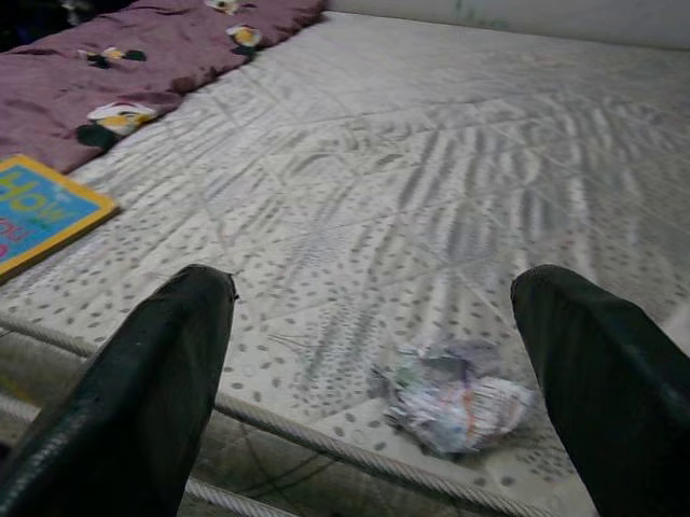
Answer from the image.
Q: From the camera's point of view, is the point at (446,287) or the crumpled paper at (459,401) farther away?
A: The point at (446,287)
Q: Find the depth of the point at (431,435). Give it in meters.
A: Approximately 0.286 meters
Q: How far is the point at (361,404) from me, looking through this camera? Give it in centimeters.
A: Approximately 31.7 centimeters
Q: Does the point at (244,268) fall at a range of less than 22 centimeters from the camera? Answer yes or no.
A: No
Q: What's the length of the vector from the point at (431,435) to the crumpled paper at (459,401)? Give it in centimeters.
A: Approximately 2.9 centimeters
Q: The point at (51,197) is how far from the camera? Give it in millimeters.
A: Approximately 497 millimeters
